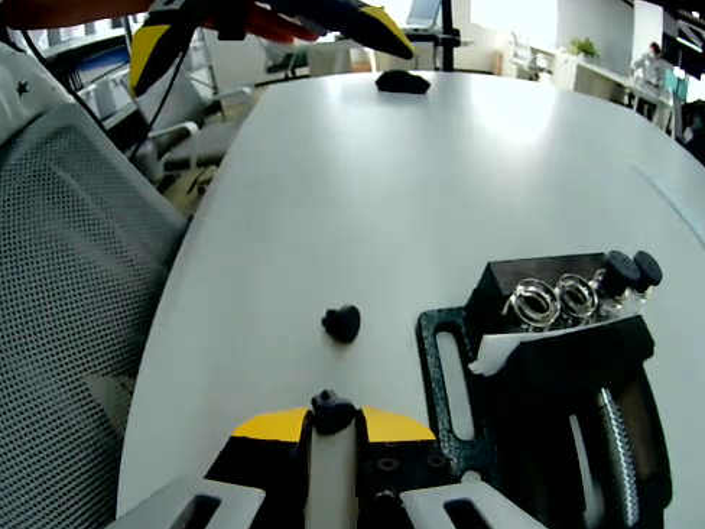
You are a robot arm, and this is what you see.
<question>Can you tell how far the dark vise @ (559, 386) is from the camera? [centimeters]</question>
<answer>8.8cm.</answer>
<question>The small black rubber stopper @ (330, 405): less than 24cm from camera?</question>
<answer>Yes.</answer>
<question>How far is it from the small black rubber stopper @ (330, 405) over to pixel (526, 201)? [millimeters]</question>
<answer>224mm.</answer>
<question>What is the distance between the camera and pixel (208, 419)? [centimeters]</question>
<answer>12.3cm.</answer>
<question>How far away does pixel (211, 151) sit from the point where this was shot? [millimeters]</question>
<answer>1185mm.</answer>
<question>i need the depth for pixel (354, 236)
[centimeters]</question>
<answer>20.8cm.</answer>
